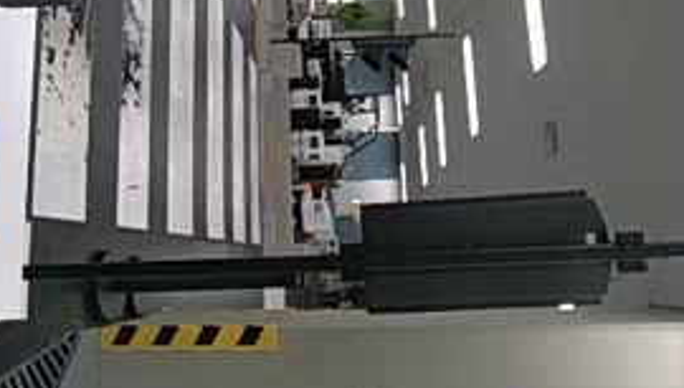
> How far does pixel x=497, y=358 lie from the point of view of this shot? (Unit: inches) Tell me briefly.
Relative to the camera, pixel x=497, y=358 sits at a depth of 92.4 in.
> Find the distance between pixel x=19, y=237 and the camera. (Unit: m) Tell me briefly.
Seen from the camera, pixel x=19, y=237 lies at a depth of 0.613 m.
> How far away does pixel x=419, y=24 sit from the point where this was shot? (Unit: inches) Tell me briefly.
The estimated depth of pixel x=419, y=24 from the camera is 362.2 in.
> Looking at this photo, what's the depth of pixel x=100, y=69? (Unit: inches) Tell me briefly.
Pixel x=100, y=69 has a depth from the camera of 95.6 in.
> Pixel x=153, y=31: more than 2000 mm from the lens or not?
Yes.
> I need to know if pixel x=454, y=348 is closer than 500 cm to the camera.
Yes.
